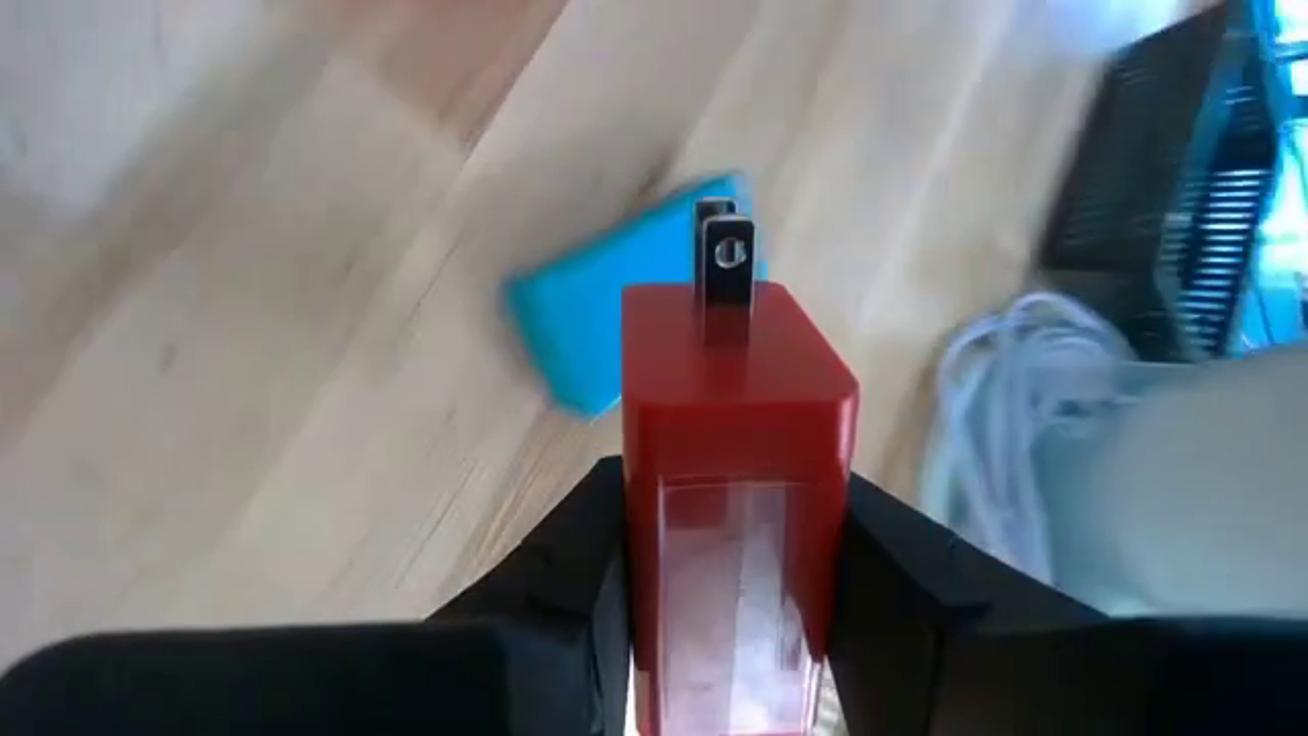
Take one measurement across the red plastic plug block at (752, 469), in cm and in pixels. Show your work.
Physical size ≈ 2.5 cm
Edge pixels: (624, 469), (849, 469)
Size in the image = 849 - 624 = 225 px
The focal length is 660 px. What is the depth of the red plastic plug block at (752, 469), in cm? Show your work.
Distance from the camera = focal length · physical size / size in the image = 660 · 2.5 / 225 = 7.3 cm
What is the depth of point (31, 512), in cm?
10.3
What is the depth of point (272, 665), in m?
0.035
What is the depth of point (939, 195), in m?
0.253
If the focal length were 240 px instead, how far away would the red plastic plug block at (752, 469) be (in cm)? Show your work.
Distance from the camera = focal length · physical size / size in the image = 240 · 2.5 / 225 = 2.7 cm
